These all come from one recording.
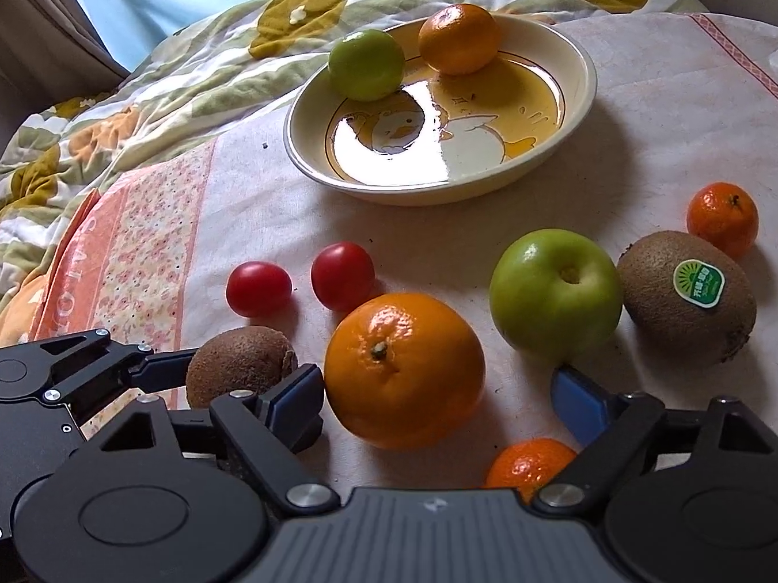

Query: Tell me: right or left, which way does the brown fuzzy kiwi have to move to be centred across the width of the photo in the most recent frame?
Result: Left.
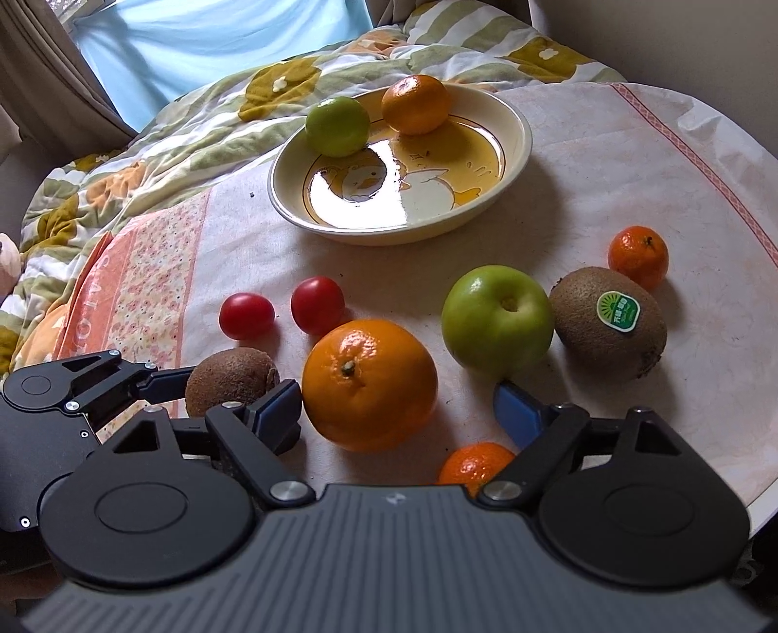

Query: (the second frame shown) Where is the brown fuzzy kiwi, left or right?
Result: Right.
